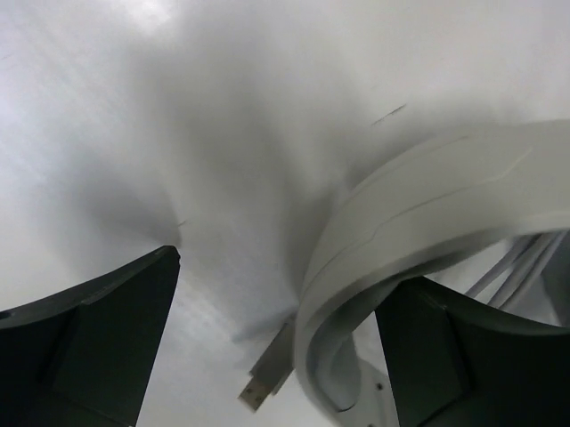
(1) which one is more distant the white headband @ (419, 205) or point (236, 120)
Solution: point (236, 120)
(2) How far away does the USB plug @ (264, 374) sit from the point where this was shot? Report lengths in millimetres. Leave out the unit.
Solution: 184
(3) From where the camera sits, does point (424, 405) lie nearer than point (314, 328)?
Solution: yes
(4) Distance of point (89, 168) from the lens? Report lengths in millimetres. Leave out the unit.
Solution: 136
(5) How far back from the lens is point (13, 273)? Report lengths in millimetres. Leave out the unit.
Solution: 146
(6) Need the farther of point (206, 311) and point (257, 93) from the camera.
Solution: point (206, 311)
